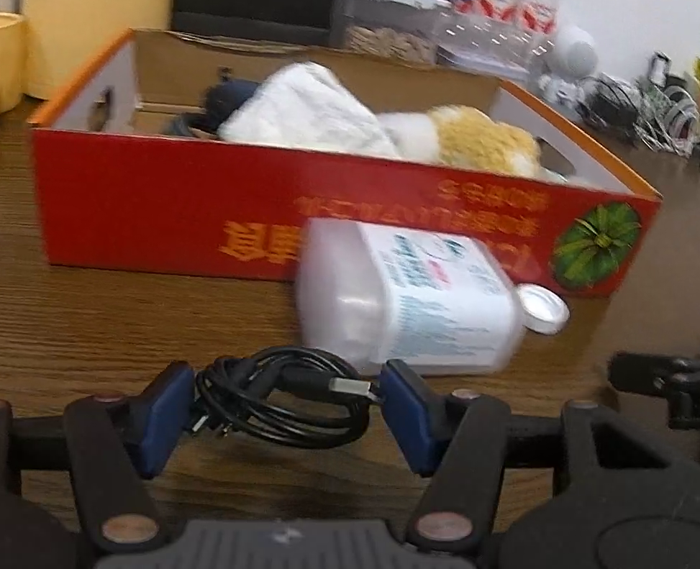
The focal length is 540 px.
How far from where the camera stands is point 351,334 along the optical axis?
0.621ft

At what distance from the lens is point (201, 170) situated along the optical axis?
20.9 cm

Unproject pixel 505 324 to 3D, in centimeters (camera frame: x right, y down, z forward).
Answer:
(6.2, 1.6, 20.7)

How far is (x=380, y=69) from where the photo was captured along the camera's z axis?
16.62 inches

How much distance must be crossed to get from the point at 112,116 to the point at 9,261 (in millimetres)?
142

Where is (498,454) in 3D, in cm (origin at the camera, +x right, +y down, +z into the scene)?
(2.5, 2.8, 8.4)

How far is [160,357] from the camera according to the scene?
0.659 ft

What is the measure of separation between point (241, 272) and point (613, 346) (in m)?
0.202

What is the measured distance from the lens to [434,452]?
0.335 feet

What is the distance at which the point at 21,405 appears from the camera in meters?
0.164

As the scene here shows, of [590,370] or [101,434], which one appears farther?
[590,370]

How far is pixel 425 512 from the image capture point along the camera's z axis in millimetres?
67

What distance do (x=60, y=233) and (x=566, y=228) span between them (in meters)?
0.249

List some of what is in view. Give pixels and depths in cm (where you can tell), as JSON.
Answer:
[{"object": "coiled black cable", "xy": [285, 398]}, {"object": "plush toy", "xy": [479, 134], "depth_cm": 32.8}, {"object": "clear plastic cotton swab box", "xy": [407, 305]}, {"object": "white cloth", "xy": [308, 104], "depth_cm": 23.2}, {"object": "red cardboard box", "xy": [164, 206], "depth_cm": 21.6}]

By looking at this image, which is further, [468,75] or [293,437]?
[468,75]

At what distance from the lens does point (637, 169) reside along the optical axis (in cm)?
58.3

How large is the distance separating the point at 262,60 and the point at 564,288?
28.4cm

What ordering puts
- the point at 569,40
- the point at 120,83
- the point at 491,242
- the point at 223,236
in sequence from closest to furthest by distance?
the point at 223,236, the point at 491,242, the point at 120,83, the point at 569,40
